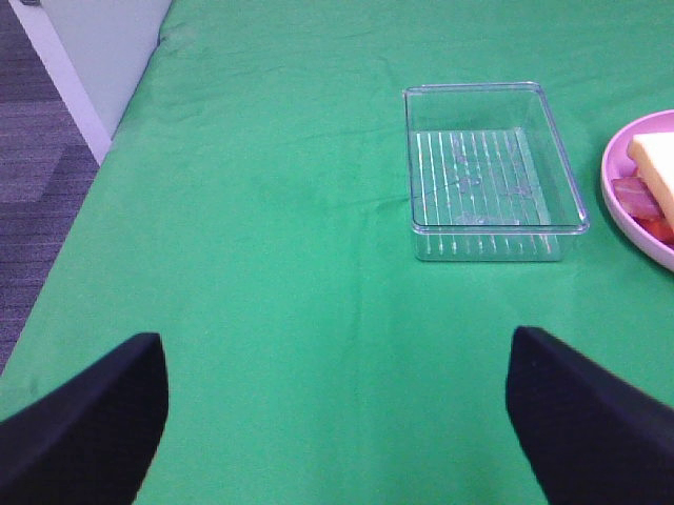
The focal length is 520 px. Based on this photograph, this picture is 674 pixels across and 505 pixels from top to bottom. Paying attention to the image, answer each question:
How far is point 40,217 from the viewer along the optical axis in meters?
1.569

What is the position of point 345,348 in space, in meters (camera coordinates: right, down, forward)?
(0.008, 0.090, 0.393)

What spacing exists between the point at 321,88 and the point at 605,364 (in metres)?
0.411

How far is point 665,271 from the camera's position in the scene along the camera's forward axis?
1.380ft

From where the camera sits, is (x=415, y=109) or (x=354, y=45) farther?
(x=354, y=45)

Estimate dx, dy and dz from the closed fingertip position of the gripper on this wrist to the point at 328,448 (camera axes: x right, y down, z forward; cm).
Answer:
(-0.4, 11.4, 22.6)

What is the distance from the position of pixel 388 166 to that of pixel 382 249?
0.348 ft

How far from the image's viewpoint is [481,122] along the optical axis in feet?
1.783

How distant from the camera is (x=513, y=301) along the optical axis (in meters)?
0.412

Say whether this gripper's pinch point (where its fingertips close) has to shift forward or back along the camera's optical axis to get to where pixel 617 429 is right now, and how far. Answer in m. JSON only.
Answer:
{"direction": "back", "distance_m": 0.041}

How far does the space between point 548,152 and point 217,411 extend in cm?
35.7

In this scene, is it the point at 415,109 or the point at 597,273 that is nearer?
the point at 597,273

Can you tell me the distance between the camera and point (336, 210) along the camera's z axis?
484mm

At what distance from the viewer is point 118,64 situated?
594 mm

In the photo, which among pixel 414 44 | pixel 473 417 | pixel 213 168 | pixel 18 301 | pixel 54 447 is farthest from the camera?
pixel 18 301

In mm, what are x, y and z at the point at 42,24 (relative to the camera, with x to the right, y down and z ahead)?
(-266, -187, 477)

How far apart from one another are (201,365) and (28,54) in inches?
90.98

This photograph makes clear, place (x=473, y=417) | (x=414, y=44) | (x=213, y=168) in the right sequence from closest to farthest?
(x=473, y=417), (x=213, y=168), (x=414, y=44)

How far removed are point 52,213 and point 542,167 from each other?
4.944ft

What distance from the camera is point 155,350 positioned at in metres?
0.112

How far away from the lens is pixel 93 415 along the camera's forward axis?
87 mm

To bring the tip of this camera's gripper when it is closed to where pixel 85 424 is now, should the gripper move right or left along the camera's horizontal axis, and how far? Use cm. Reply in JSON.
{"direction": "left", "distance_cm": 4.0}

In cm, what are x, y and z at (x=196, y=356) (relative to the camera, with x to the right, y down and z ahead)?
(-10.5, 9.6, 39.6)

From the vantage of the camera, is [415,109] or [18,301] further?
[18,301]

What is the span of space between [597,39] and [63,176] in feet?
5.187

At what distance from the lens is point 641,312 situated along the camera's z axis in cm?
39.8

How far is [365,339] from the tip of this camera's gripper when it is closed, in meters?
0.282
